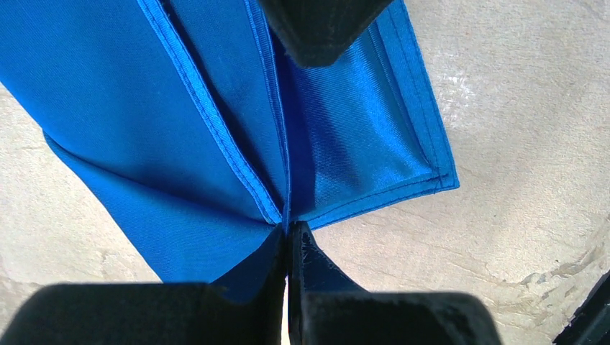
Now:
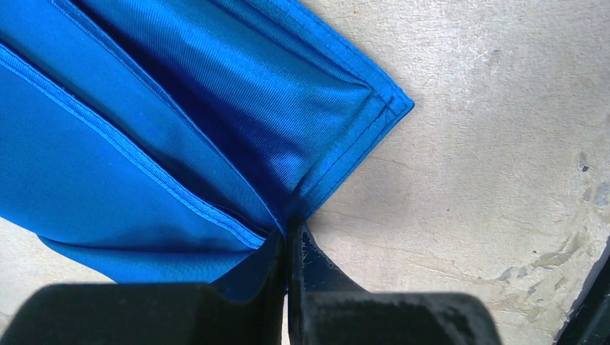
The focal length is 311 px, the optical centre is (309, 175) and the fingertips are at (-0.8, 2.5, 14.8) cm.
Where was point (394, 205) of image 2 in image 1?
[450, 206]
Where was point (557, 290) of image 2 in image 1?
[566, 297]
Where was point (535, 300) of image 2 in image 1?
[546, 305]
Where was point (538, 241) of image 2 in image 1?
[562, 251]
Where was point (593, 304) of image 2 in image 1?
[591, 312]
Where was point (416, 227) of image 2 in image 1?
[463, 228]
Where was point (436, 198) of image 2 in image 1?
[488, 203]
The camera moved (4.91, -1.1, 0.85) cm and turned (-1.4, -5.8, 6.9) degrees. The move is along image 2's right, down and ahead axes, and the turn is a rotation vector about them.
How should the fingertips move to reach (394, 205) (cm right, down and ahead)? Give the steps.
Same point in image 1: (450, 206)
Lens distortion: small
Without the rotation = (450, 206) rotated by (1.4, 5.8, -6.9) degrees = (492, 180)
Parallax in x = 492 - 394 = 98 px
Pixels from centre = 492 - 309 = 183 px
Depth = (focal length * move right - pixels from centre * move ahead) / parallax = (311 * 4.91 - 183 * 0.85) / 98 = (1527.01 - 155.55) / 98 = 1371.46 / 98 = 14.0 cm
Right of the camera = (x - centre x) * depth / focal length = (394 - 309) * 14.0 / 311 = 3.8 cm
Down from the camera = (y - centre y) * depth / focal length = (205 - 175) * 14.0 / 311 = 1.4 cm
Offset = (right, down, depth) - fingertips = (3.8, 1.4, 14.0) - (-0.8, 2.5, 14.8) = (4.6, -1.1, -0.8) cm
Between the fingers? maybe
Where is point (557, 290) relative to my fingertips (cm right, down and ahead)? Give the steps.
Same point in image 1: (566, 297)
Lens distortion: small
Without the rotation = (566, 297) rotated by (1.4, 5.8, -6.9) degrees = (636, 263)
Parallax in x = 636 - 557 = 79 px
Pixels from centre = 636 - 309 = 327 px
Depth = (focal length * move right - pixels from centre * move ahead) / parallax = (311 * 4.91 - 327 * 0.85) / 79 = (1527.01 - 277.95) / 79 = 1249.06 / 79 = 15.8 cm
Right of the camera ~ 12.8 cm
Down from the camera ~ 6.0 cm
Offset = (right, down, depth) - fingertips = (12.8, 6.0, 15.8) - (-0.8, 2.5, 14.8) = (13.6, 3.5, 1.0) cm
Between the fingers? no
